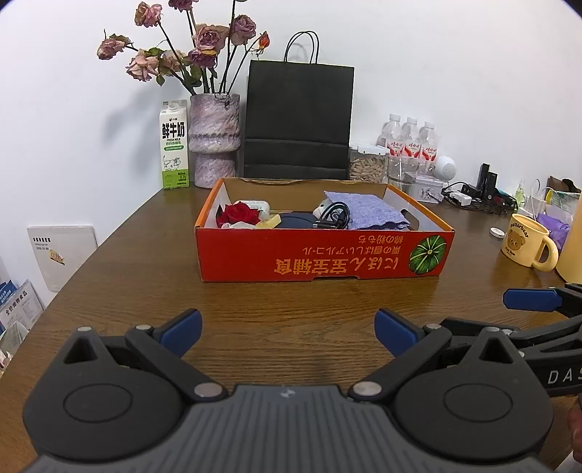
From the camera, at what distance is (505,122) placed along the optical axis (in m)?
0.691

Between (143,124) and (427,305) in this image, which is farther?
(143,124)

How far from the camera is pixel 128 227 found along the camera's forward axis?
1.460ft

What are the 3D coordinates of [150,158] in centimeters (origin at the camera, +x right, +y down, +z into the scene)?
(-41.6, -25.7, 71.5)

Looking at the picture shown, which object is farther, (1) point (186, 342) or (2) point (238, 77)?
(2) point (238, 77)

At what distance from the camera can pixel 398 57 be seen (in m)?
0.613

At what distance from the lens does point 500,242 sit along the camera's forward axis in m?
0.475

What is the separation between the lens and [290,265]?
0.309 m

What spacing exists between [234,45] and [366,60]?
0.384m

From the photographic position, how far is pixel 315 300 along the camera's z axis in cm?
29.7

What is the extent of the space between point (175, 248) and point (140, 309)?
13.9 cm

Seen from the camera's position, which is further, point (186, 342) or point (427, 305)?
point (427, 305)

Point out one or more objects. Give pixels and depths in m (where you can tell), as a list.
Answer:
- coiled black cable [333, 215]
- yellow bear mug [527, 243]
- brown wooden table [291, 309]: 0.280 m
- small white case [254, 206]
- pale yellow block [269, 221]: 0.345 m
- folded lilac woven cloth [367, 215]: 0.368 m

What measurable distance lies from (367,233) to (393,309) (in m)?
0.092

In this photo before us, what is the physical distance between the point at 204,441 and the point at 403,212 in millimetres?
476

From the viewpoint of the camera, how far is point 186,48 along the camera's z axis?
57.6 cm

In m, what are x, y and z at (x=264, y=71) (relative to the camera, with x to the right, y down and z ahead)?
(-0.057, -0.405, 0.545)

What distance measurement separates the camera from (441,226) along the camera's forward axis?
343 mm
